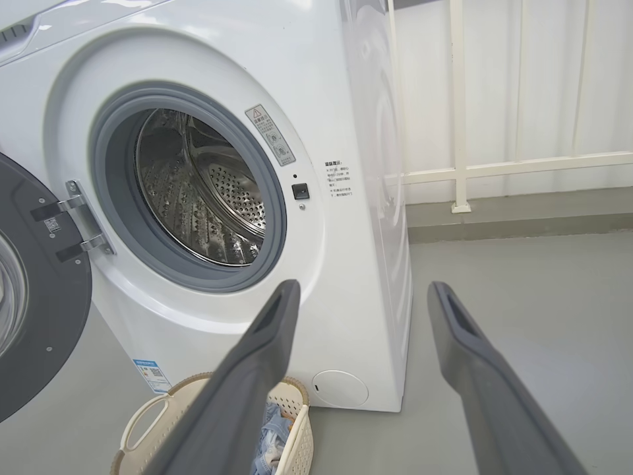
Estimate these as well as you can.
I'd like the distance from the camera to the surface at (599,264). 85.1 centimetres
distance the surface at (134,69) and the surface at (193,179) 38.9 centimetres
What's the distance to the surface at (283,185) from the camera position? 44.6 centimetres
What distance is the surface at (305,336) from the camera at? 53.8 centimetres
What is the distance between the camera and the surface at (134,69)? 43.2 centimetres
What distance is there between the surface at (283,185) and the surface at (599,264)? 96.9 centimetres
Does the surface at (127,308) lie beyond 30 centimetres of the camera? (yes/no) yes
